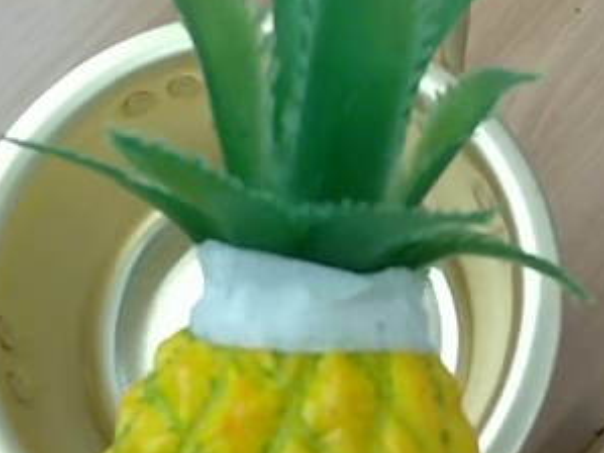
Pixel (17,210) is 6.5 centimeters above the table.
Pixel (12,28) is 0.0 centimeters above the table.
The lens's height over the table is 27.0 centimeters.
